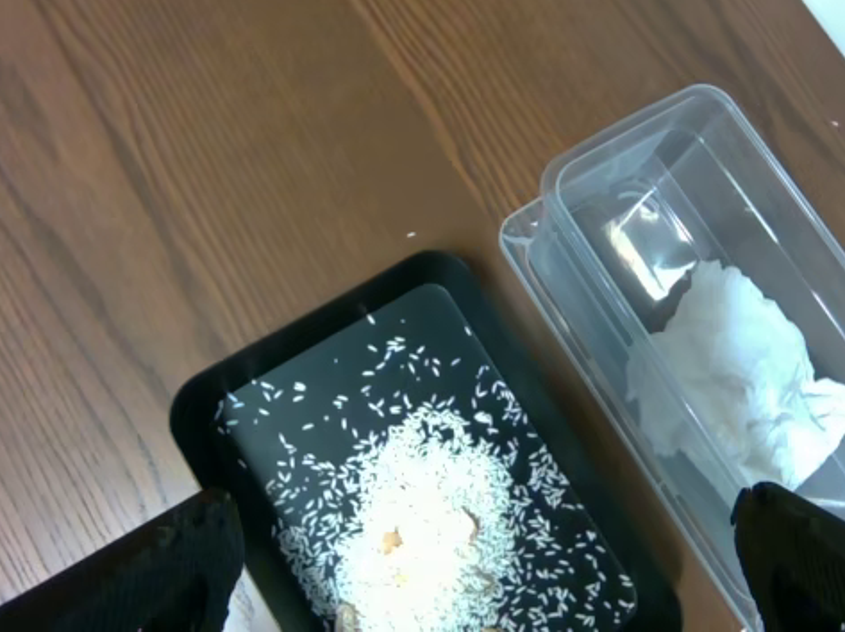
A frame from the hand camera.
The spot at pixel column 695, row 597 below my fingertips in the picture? yes
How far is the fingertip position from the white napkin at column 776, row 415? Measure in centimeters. 33.0 centimeters
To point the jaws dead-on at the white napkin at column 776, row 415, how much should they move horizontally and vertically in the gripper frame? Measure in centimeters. right 18.5 centimeters, then down 14.8 centimeters
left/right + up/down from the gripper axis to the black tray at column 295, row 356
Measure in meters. left 0.116 meters, then down 0.109 meters
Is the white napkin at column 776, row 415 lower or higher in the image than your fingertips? higher
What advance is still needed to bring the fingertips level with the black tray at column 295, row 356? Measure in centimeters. 23.7 centimeters
